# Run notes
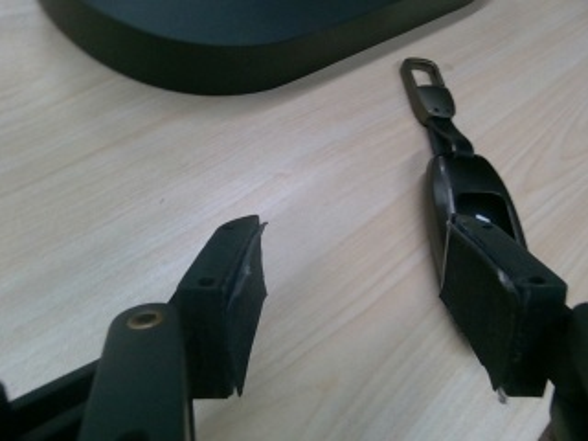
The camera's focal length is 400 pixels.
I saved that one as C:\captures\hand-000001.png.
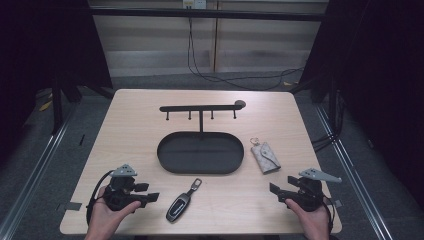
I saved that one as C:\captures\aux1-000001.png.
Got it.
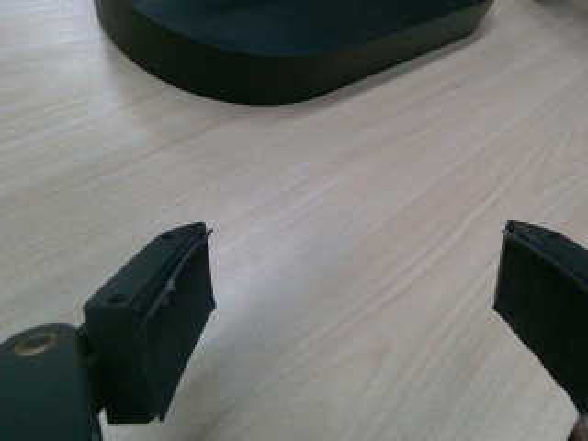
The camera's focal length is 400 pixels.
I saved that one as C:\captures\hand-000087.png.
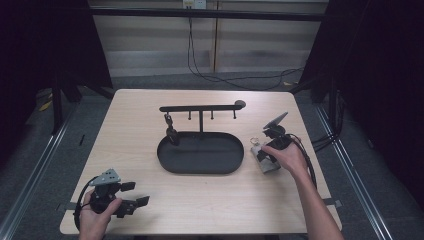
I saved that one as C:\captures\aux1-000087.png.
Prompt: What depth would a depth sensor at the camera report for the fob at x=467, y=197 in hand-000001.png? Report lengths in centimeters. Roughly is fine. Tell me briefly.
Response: It's about 17 cm away.

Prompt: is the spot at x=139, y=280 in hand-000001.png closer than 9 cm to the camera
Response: No.

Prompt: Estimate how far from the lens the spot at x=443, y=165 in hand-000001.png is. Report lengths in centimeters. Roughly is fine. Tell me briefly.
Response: Depth: 17 cm.

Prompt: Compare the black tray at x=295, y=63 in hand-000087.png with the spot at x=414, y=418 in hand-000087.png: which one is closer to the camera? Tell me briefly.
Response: The nearer one is the spot at x=414, y=418 in hand-000087.png.

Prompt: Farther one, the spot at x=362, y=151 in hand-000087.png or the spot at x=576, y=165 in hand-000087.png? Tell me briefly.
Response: The spot at x=576, y=165 in hand-000087.png is further.

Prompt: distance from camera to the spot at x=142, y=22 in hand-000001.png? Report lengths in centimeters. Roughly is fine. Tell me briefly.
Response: I'd estimate 15 cm.

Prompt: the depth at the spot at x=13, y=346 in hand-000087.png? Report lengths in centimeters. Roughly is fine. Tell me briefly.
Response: 6 cm or so.

